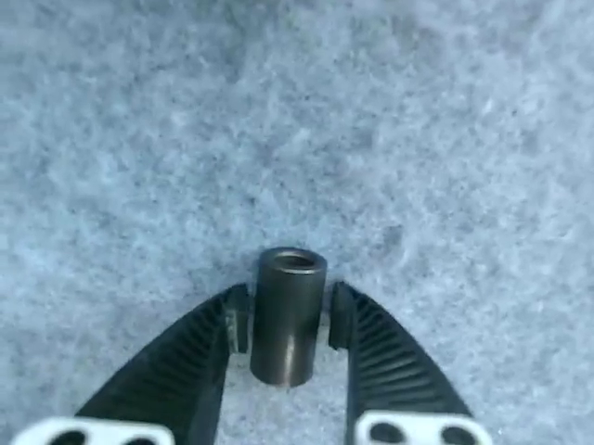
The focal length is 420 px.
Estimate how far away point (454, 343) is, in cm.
13.0
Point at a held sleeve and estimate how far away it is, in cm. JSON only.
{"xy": [290, 320], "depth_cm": 10.9}
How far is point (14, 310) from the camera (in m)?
0.122
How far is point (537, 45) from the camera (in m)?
0.108
